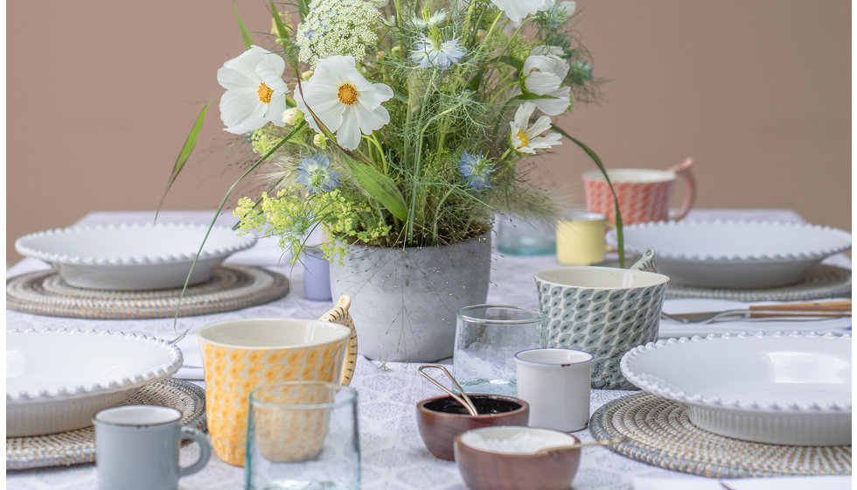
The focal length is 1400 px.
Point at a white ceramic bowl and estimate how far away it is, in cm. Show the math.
Position in the image: (132, 255)
Endpoints: (20, 253), (254, 242)
Apparent span = √((254 - 20)² + (253 - 242)²) = 234 px
Real span ≈ 29.8 cm
Distance = focal length · real span / apparent span = 1400 · 29.8 / 234 = 178.3 cm
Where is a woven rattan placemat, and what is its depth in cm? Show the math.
Position in the image: (145, 304)
Endpoints: (6, 301), (287, 290)
Apparent span = √((287 - 6)² + (301 - 290)²) = 281 px
Real span ≈ 33.3 cm
Distance = focal length · real span / apparent span = 1400 · 33.3 / 281 = 165.9 cm
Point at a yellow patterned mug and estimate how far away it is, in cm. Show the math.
Position in the image: (268, 364)
Endpoints: (205, 404), (349, 317)
Apparent span = √((349 - 205)² + (404 - 317)²) = 168 px
Real span ≈ 13.8 cm
Distance = focal length · real span / apparent span = 1400 · 13.8 / 168 = 115.0 cm
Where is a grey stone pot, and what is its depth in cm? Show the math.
Position in the image: (411, 297)
Endpoints: (351, 314), (490, 270)
Apparent span = √((490 - 351)² + (314 - 270)²) = 146 px
Real span ≈ 14.7 cm
Distance = focal length · real span / apparent span = 1400 · 14.7 / 146 = 141.0 cm
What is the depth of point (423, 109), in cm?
131.2
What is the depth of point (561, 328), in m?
1.321
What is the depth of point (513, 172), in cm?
141.9
